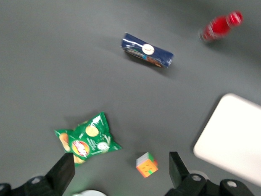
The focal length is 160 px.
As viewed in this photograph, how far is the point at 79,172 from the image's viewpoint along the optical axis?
24.41 inches

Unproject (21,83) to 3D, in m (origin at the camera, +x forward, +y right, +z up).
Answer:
(0.569, -0.379, 0.050)

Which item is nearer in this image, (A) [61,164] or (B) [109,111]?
(A) [61,164]

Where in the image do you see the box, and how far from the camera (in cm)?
(147, 55), 47.1 cm

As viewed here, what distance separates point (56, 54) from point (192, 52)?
0.447 m

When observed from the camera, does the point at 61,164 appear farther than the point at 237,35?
No

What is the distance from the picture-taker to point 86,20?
521 mm

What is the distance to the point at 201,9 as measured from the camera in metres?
0.503

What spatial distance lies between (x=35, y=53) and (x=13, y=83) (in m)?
0.137

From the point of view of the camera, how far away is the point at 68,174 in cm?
13.7

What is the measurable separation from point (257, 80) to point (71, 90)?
2.047 ft

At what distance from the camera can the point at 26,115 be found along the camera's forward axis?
589 millimetres

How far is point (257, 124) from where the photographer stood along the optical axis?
0.542 m

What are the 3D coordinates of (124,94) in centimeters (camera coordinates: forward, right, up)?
(56.0, -1.9, 1.2)

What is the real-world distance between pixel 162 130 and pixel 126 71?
0.241 metres

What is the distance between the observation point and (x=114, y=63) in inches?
21.30

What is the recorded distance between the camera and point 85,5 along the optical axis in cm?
51.5

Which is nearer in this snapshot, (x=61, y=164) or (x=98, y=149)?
(x=61, y=164)
